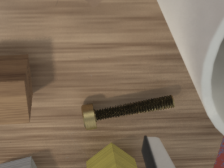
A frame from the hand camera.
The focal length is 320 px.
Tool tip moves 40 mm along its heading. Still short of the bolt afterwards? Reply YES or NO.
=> YES
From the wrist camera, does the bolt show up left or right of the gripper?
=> right
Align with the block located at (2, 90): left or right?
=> left
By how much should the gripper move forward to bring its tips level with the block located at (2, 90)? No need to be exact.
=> 72 mm
